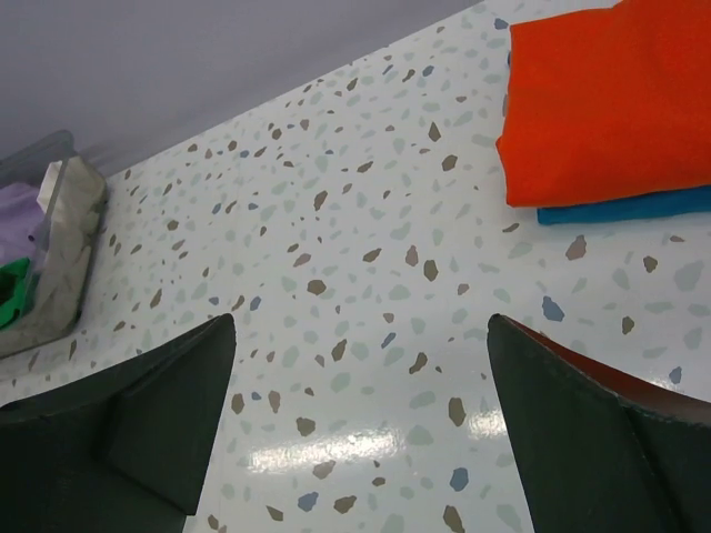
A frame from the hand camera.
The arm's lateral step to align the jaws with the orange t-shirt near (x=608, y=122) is 15.9 centimeters right.
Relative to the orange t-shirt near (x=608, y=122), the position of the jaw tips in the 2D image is lower.
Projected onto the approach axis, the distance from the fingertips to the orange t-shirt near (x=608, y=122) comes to 17.3 centimeters.
